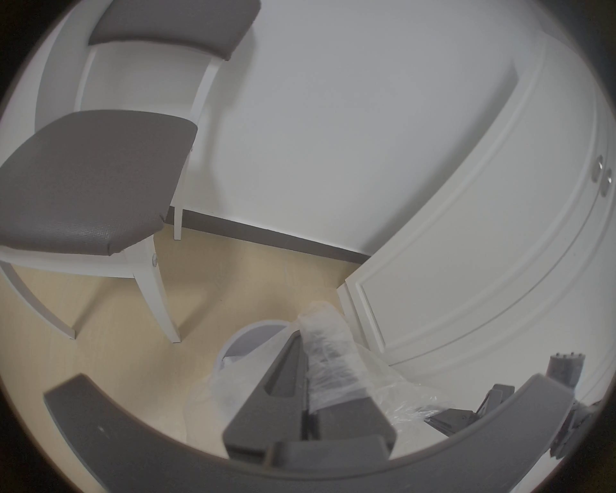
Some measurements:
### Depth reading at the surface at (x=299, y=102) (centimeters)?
37.5 cm

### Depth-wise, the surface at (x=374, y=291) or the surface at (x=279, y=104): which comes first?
the surface at (x=279, y=104)

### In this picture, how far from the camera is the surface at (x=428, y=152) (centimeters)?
55.1 cm

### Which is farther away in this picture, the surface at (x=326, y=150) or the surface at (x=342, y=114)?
the surface at (x=326, y=150)

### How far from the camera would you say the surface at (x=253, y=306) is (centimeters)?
54.0 cm

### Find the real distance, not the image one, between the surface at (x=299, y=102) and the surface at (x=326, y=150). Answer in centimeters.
17.7 cm

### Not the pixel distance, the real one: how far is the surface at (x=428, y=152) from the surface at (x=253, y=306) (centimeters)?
92.9 cm

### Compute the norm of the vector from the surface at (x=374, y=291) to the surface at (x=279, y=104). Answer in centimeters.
70.3 cm

